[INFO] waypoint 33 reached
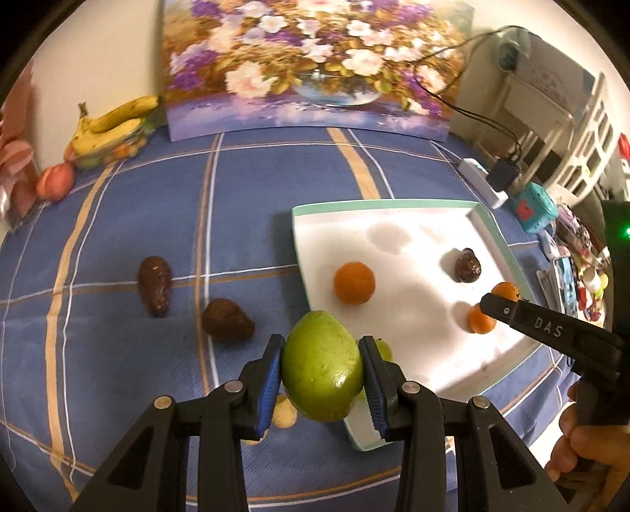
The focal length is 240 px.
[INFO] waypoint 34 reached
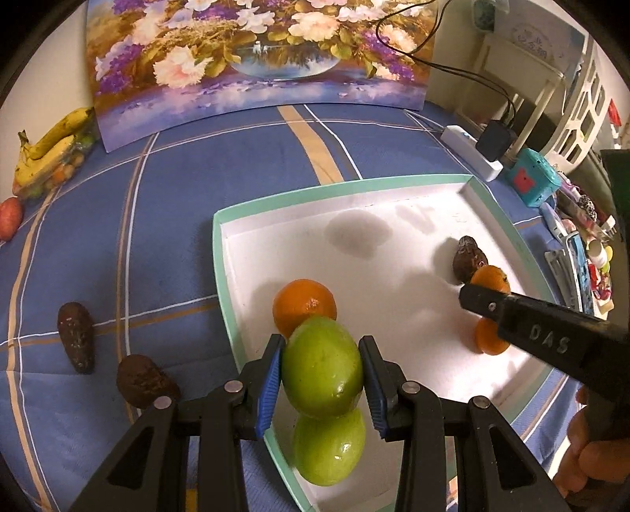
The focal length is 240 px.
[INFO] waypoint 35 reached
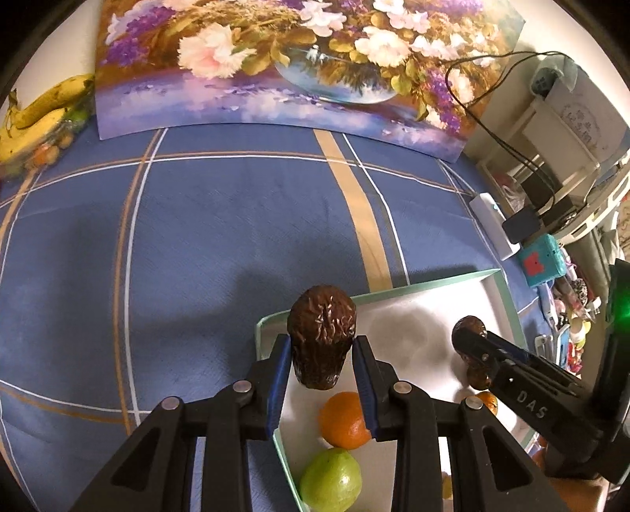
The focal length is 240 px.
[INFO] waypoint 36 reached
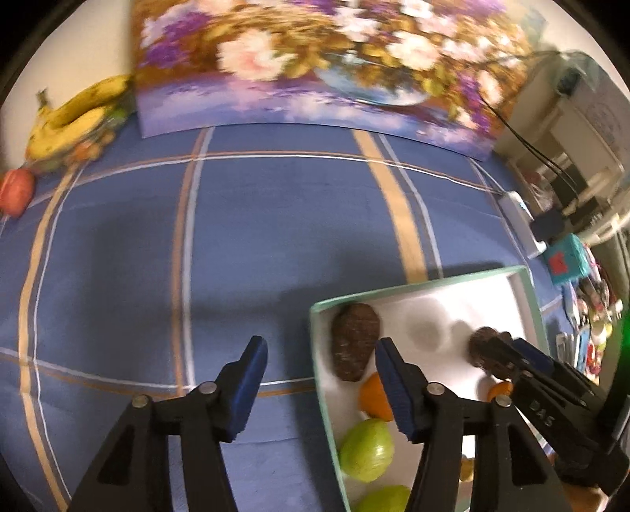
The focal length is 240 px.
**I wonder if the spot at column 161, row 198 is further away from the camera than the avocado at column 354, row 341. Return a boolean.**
True

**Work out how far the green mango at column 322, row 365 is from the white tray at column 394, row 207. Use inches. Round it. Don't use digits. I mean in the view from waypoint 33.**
Nine inches

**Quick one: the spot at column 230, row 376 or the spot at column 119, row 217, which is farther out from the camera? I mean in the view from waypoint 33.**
The spot at column 119, row 217

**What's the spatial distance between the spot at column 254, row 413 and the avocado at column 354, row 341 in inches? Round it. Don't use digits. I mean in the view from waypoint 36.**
Four inches

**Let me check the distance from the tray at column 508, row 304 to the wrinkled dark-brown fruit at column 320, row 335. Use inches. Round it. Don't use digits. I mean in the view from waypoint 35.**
Ten inches

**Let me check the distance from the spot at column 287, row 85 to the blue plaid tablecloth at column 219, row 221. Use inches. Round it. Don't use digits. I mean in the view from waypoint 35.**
Seven inches

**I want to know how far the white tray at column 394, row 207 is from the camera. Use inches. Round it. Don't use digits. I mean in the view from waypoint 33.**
Eleven inches

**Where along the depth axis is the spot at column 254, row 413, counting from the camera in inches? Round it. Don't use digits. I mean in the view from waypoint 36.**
Six inches

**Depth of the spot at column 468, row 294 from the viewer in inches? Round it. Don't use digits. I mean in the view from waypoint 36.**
Nine inches

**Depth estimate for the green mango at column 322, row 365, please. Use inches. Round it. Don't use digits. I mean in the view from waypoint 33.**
Four inches

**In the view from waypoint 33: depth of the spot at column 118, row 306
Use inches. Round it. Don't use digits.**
Seven inches

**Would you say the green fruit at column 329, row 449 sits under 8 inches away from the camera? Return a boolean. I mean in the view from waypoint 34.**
True

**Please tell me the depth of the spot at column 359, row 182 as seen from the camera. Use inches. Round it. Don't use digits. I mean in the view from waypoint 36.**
Ten inches

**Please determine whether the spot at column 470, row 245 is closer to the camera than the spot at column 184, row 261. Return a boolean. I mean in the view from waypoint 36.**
False

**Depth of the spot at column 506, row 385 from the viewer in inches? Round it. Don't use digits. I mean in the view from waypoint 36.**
Seven inches

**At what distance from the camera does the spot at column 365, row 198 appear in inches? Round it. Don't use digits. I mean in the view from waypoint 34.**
Eight inches

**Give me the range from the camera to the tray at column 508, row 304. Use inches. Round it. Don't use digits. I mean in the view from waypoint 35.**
Nine inches

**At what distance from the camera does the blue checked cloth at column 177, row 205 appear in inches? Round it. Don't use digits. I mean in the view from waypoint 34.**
Eight inches

